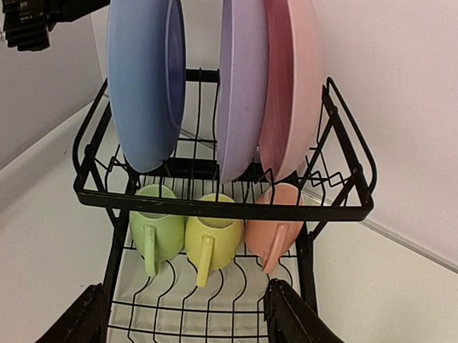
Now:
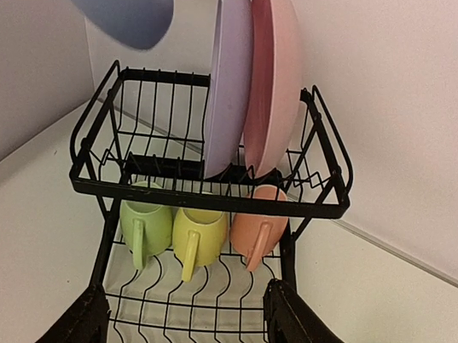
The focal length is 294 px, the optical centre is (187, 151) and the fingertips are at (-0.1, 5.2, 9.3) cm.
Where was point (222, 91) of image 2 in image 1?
[237, 91]
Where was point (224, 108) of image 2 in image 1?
[241, 110]
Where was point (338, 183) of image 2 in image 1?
[359, 182]
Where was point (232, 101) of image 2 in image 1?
[249, 102]
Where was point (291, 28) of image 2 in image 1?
[309, 19]
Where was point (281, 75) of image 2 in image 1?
[302, 71]
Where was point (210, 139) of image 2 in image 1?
[225, 144]
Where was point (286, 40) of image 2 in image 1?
[305, 32]
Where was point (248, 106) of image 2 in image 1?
[265, 106]
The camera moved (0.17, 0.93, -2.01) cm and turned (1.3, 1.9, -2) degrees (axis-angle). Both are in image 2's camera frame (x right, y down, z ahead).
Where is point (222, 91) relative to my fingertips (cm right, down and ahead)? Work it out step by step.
Same point in image 1: (237, 91)
Lens distortion: small
Corrected for the turn = (237, 91) rotated by (-1.3, -1.9, 2) degrees = (229, 100)
Shift in y = 100 - 91 = 9 px, too small to triangulate
Depth by eye ~ 19.1 cm
Right of the camera = (x - centre x) * depth / focal length = (222 - 187) * 19.1 / 294 = 2.3 cm
Down from the camera = (y - centre y) * depth / focal length = (91 - 151) * 19.1 / 294 = -3.9 cm
Offset = (right, down, depth) - fingertips = (2.3, -3.9, 19.1) - (-0.1, 5.2, 9.3) = (2.4, -9.1, 9.8) cm
Between the fingers? no
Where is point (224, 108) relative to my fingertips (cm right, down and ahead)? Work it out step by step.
Same point in image 1: (241, 110)
Lens distortion: small
Corrected for the turn = (241, 110) rotated by (-1.3, -1.9, 2) degrees = (232, 119)
Shift in y = 119 - 108 = 11 px
Pixels from centre = 119 - 151 = -32 px
Depth = (focal length * move down - pixels from centre * move ahead) / shift = (294 * 0.93 - (-32) * (-2.01)) / 11 = (273.42 - 64.32) / 11 = 209.1 / 11 = 19.0 cm
Right of the camera = (x - centre x) * depth / focal length = (224 - 187) * 19.0 / 294 = 2.4 cm
Down from the camera = (y - centre y) * depth / focal length = (108 - 151) * 19.0 / 294 = -2.8 cm
Offset = (right, down, depth) - fingertips = (2.4, -2.8, 19.0) - (-0.1, 5.2, 9.3) = (2.5, -8.0, 9.7) cm
Between the fingers? no
